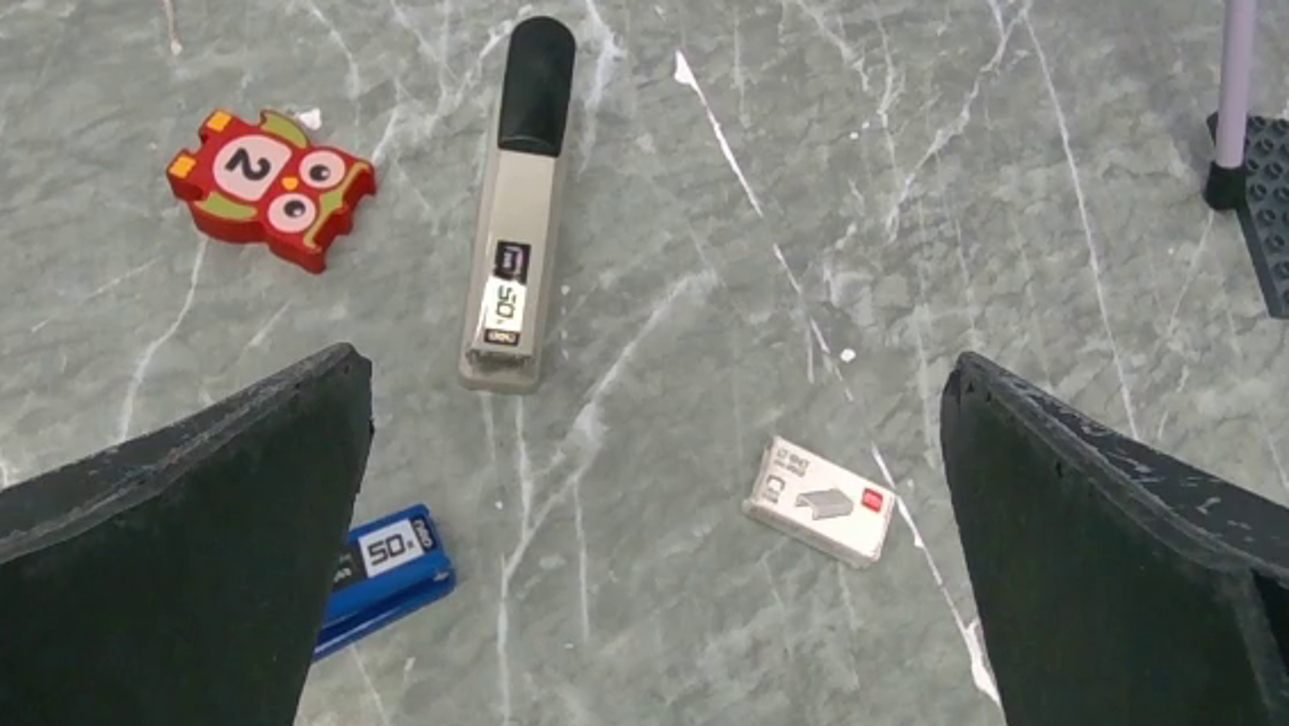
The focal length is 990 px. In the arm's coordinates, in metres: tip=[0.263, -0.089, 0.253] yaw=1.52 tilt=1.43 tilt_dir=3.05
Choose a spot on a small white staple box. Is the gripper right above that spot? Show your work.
Small white staple box: pixel (813, 498)
Where the gripper would land: (515, 640)
Gap right in the image ≈ 0.108 m
Gap up in the image ≈ 0.055 m
Image right, in the arm's axes = (cos(yaw), sin(yaw)) = (cos(1.52), sin(1.52)) = (0.051, 0.999)
Image up, in the arm's axes = (-sin(yaw), cos(yaw)) = (-0.999, 0.051)
Move = gap right · image right + gap up · image up = 0.108 · (0.051, 0.999) + 0.055 · (-0.999, 0.051) = (-0.049, 0.111) m
New position = tip + move = (0.263, -0.089) + (-0.049, 0.111) = (0.214, 0.022) m
Length of the move = √((-0.049)² + 0.111²) = 0.121 m
Lined up (within 0.02 m)? 0.121 ≥ 0.02, so no
